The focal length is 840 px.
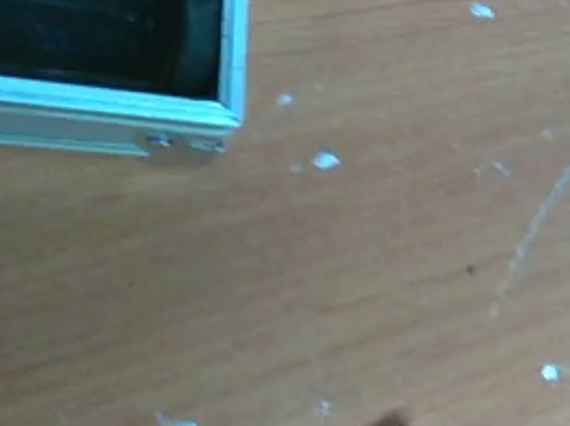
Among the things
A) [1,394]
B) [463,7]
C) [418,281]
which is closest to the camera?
[1,394]

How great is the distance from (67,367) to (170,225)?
0.126 ft

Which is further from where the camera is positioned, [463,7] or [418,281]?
[463,7]

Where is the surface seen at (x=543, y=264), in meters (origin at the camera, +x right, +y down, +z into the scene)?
(0.069, 0.014, 0.220)

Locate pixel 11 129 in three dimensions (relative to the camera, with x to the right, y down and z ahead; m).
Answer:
(-0.057, -0.017, 0.181)

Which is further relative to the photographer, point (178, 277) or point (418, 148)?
point (418, 148)

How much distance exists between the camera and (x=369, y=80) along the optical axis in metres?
0.22

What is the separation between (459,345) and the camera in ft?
0.68

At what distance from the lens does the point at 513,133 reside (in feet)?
0.74

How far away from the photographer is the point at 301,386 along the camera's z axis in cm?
19.4

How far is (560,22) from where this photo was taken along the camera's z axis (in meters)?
0.24

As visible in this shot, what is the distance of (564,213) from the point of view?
22.6 cm

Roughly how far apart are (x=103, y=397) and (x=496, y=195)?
11.2 cm

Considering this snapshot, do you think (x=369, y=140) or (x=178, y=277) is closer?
(x=178, y=277)

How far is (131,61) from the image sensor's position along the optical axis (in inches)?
7.60

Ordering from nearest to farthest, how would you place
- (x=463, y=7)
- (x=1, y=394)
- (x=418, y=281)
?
1. (x=1, y=394)
2. (x=418, y=281)
3. (x=463, y=7)

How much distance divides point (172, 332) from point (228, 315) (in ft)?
0.04

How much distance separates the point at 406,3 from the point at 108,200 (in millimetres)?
97

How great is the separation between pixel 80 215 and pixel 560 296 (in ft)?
0.41

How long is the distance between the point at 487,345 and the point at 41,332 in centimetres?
10.7

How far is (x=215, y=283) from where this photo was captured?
0.20 metres

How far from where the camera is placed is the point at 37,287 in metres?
0.18

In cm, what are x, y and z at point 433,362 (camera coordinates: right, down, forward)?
(3.7, 3.7, 20.5)
